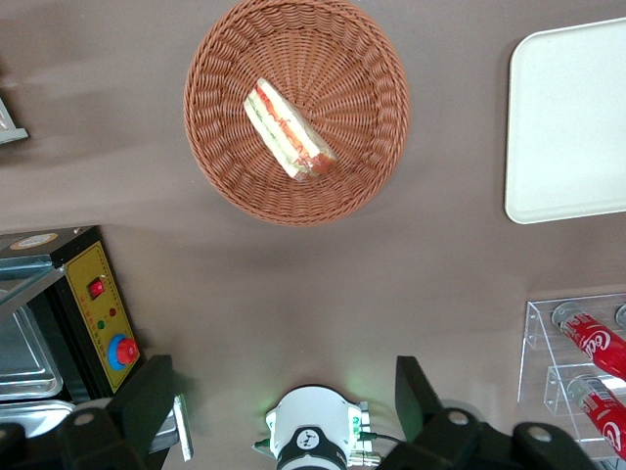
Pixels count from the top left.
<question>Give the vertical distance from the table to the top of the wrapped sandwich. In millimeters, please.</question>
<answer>Its top is 130 mm up.</answer>
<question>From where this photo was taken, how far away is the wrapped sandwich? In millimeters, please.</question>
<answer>Depth: 441 mm.</answer>
